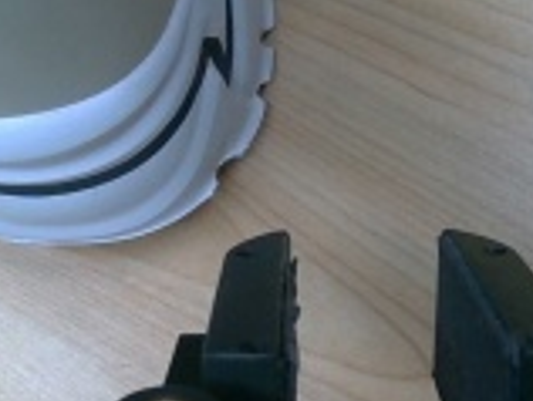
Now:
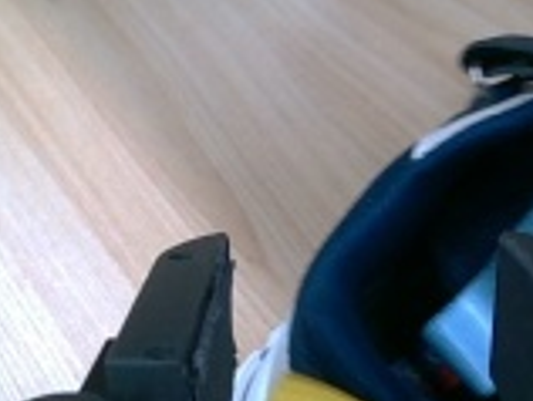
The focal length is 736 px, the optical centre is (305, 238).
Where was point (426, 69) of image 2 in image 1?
out of view
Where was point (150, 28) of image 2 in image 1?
out of view
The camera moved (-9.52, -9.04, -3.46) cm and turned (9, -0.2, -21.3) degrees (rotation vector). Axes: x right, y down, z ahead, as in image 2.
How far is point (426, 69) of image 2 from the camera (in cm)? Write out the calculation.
In image 1: out of view, so can't triangulate
Depth by eye ≈ 27.0 cm
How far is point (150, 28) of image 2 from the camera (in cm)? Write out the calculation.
In image 1: out of view, so can't triangulate
Depth by eye ≈ 28.3 cm
